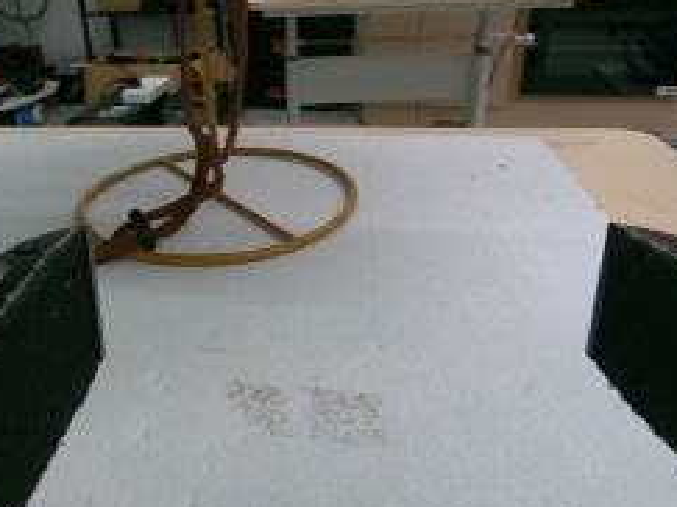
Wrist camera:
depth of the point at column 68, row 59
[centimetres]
roughly 321.9 centimetres
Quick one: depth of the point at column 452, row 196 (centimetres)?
roughly 35.4 centimetres
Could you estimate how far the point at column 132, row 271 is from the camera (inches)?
roughly 10.8 inches
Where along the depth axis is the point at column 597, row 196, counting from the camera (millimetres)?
roughly 396 millimetres
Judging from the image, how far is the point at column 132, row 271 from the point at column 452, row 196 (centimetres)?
roughly 18.4 centimetres
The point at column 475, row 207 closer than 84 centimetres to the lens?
yes
